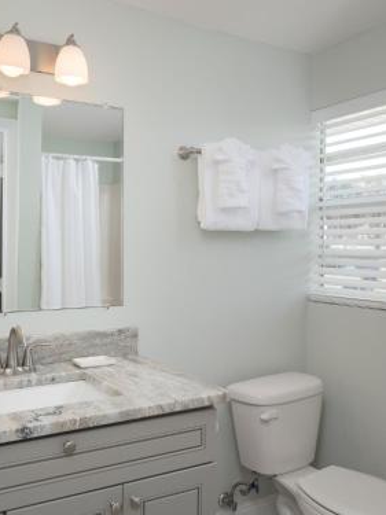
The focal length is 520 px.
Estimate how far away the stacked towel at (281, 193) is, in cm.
244.1
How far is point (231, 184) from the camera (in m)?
2.295
